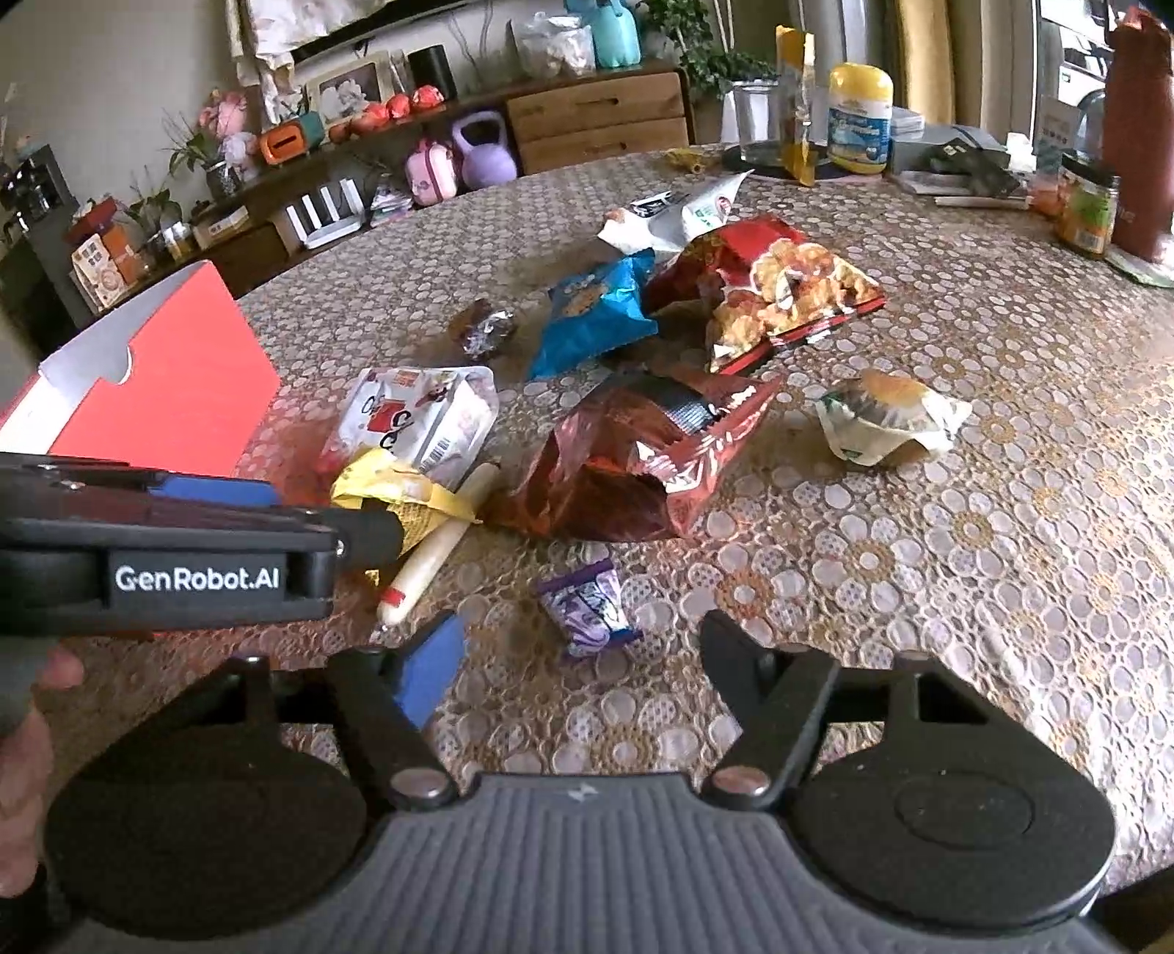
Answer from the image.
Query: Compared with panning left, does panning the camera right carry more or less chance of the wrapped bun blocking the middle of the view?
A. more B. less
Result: A
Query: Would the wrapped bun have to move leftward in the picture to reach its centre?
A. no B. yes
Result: B
